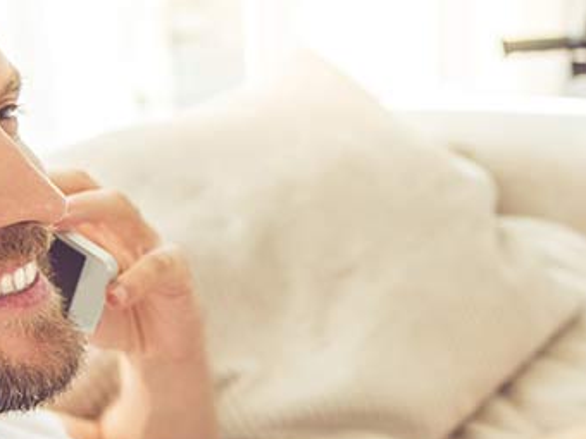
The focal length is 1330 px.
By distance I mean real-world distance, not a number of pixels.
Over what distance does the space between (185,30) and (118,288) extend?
1.71 meters

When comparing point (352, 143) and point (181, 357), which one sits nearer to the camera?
point (181, 357)

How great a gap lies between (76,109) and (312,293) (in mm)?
847

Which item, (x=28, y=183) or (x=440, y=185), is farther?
(x=440, y=185)

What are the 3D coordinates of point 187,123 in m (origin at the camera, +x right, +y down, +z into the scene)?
(-0.12, -0.11, 1.55)

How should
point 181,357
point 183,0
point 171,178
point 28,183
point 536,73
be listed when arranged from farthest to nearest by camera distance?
point 536,73 > point 183,0 > point 171,178 > point 181,357 > point 28,183

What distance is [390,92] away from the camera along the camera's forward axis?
10.4 feet

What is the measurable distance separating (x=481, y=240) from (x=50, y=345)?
851mm

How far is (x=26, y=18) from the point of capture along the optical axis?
6.75ft

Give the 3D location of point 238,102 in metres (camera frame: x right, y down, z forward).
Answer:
(-0.07, -0.15, 1.66)

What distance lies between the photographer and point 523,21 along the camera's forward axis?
12.0ft

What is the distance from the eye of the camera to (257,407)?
4.41 ft

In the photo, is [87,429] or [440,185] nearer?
[87,429]

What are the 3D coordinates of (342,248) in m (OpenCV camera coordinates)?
(0.06, 0.03, 1.52)

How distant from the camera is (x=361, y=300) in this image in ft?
4.87

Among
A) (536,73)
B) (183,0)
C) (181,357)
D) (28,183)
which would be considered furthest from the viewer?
(536,73)

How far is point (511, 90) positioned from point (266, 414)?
2.44 meters

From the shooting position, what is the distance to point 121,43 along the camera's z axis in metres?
2.24

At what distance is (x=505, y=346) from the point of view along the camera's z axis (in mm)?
1552

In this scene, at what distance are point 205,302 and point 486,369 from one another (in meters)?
0.35

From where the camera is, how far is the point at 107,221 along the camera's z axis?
113cm

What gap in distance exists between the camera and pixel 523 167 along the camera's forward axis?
6.50 ft

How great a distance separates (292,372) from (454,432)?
0.74 ft
